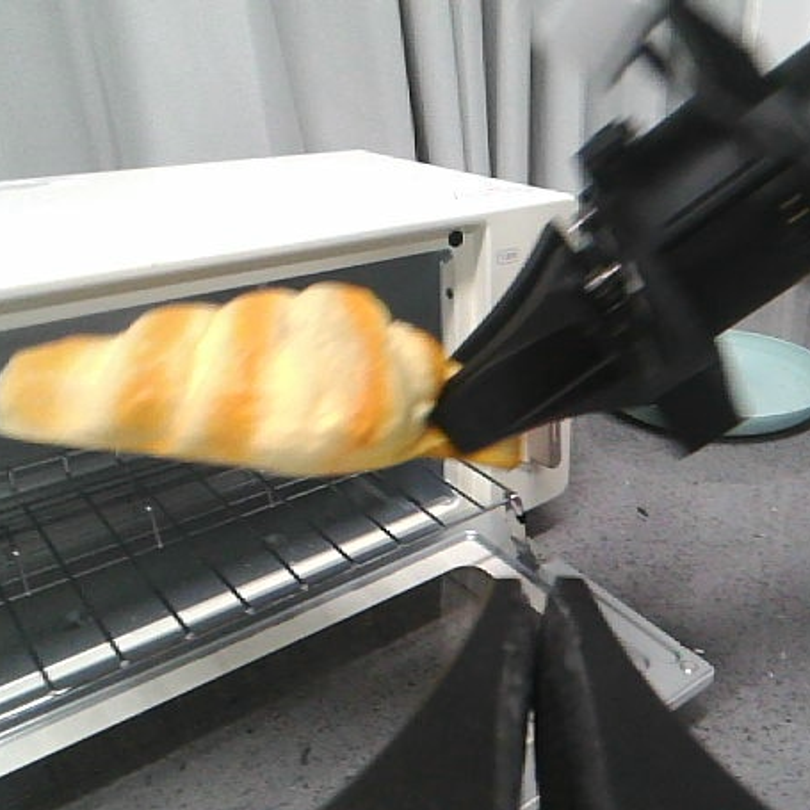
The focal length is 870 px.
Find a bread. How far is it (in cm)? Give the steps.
Location: (283, 381)
Endpoints: (226, 303), (226, 463)
Apparent size = 463 − 303 = 160 px
Physical size ≈ 4.4 cm
Depth = focal length × physical size ÷ apparent size = 870 × 4.4 ÷ 160 = 23.9 cm
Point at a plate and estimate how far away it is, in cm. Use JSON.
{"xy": [782, 383], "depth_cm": 70.9}
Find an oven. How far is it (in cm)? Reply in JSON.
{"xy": [130, 579], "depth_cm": 37.6}
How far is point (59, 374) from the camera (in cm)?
22.7
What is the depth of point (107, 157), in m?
0.577
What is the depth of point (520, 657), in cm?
9.0
